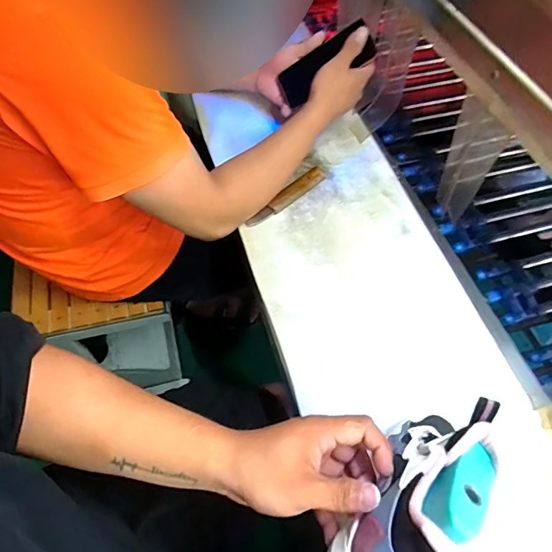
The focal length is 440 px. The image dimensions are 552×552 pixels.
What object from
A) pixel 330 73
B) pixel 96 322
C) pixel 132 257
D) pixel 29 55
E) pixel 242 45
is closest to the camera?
pixel 29 55

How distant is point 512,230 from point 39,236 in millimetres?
761

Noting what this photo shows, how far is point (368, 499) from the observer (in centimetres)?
34.5

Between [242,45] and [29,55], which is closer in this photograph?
[29,55]

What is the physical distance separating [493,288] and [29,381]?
0.620 m

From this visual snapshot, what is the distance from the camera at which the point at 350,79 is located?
669mm

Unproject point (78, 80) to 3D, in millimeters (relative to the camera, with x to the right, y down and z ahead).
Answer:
(-205, -203, 456)

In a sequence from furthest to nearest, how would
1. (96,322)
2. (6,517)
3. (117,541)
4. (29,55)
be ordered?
(96,322)
(29,55)
(117,541)
(6,517)

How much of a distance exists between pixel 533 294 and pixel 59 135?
680 millimetres

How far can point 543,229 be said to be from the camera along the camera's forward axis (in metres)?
0.744

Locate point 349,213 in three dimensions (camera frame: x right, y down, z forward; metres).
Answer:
(0.116, -0.099, 0.694)

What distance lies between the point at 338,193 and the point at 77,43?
42.0 centimetres

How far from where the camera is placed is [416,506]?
0.312m

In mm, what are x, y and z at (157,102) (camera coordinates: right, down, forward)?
(-137, -201, 507)

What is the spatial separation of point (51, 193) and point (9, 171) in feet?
0.181

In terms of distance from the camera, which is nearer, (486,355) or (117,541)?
(117,541)

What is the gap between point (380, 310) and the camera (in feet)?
1.989

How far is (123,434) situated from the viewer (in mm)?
363

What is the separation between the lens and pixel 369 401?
54.1cm

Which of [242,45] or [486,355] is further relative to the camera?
[242,45]

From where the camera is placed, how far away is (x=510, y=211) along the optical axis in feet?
2.513

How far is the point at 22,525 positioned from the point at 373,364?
0.415 m

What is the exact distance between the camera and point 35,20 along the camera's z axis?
16.46 inches
